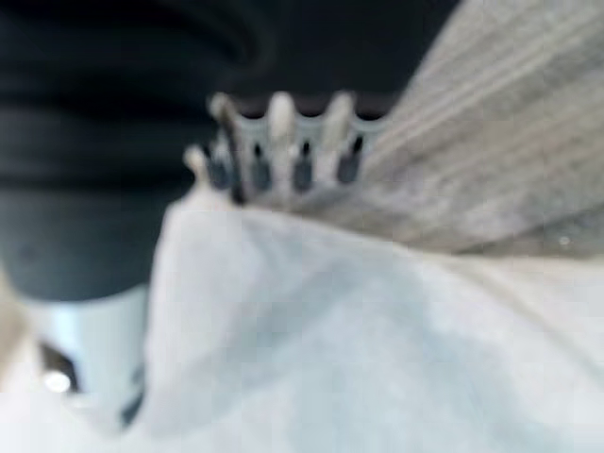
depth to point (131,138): 63 mm
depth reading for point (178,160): 73 mm
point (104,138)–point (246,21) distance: 37 mm
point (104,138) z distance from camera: 61 mm
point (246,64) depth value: 67 mm
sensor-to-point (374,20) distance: 63 mm
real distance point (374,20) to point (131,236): 78 mm
